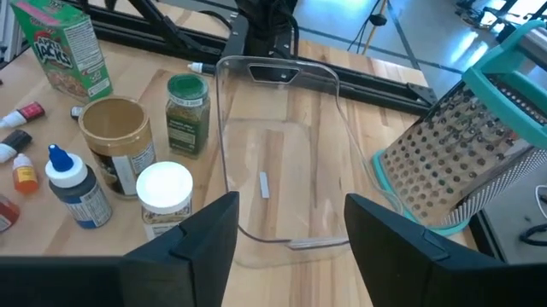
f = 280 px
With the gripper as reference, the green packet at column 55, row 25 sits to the left.
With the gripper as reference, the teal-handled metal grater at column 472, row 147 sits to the right.
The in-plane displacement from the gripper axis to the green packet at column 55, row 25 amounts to 10.0 inches to the left and 3.3 inches up.
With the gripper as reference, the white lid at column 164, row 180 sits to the left.
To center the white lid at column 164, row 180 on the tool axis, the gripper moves 4.0 inches to the left and 1.8 inches down.
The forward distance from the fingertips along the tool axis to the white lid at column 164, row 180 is 4.5 inches.
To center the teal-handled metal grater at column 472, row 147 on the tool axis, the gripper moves 8.4 inches to the right and 1.8 inches down.
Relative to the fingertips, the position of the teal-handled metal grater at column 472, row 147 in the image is higher.
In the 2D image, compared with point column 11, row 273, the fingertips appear higher.
